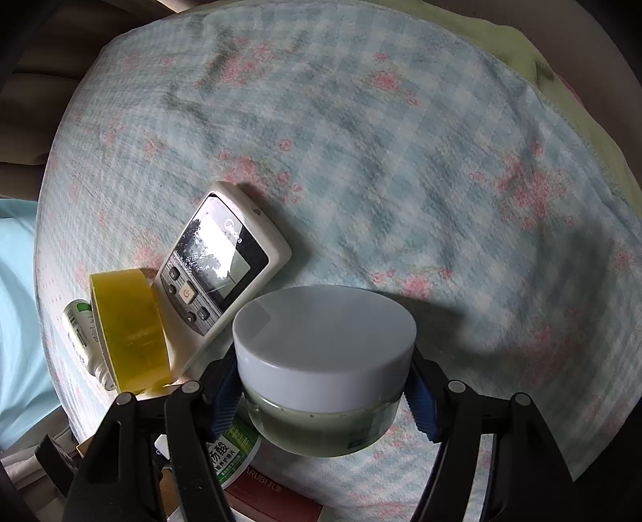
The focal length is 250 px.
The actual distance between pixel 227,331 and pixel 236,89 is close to 6 inches.
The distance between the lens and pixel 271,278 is 5 inches.
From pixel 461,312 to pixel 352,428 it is 3 inches.
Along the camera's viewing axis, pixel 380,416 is 3 inches out.
